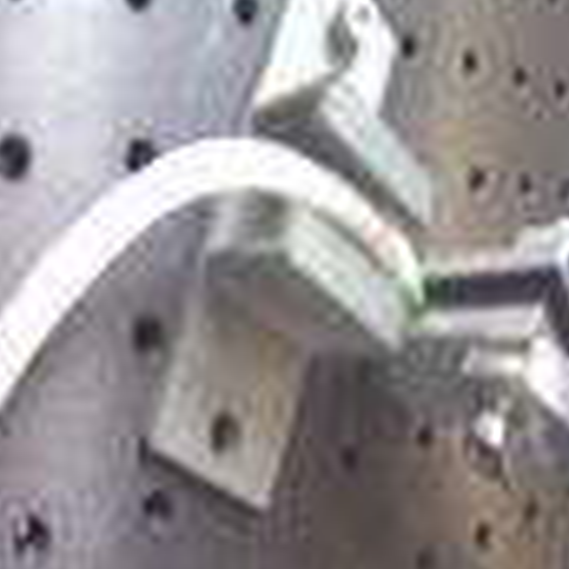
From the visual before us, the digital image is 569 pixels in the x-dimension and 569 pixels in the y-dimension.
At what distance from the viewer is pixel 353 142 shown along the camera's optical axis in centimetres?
11.6

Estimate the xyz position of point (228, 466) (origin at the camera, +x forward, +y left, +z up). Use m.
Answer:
(0.128, 0.010, -0.025)

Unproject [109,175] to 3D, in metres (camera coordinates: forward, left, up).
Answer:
(0.118, 0.030, 0.014)

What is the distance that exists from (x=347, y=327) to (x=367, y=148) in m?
0.023

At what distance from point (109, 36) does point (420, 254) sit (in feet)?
0.275

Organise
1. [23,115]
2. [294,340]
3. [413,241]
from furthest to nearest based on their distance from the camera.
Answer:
1. [413,241]
2. [294,340]
3. [23,115]

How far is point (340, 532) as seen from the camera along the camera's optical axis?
0.149 meters

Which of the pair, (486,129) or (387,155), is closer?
(387,155)

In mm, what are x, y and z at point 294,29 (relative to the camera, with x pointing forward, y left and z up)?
(140, -2, 39)

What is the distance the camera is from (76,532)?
0.113 metres

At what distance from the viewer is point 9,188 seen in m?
0.107

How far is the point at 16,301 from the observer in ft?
0.320

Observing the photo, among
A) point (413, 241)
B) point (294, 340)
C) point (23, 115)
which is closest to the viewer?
point (23, 115)

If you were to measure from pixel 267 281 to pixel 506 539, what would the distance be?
110mm

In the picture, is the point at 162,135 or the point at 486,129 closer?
the point at 162,135

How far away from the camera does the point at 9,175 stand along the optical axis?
4.88 inches

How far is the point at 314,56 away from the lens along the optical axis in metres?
0.143

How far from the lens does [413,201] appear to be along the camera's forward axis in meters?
0.125

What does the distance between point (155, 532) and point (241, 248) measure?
0.140ft

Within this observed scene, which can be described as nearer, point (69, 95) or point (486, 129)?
point (69, 95)

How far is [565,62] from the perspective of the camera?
0.697 feet
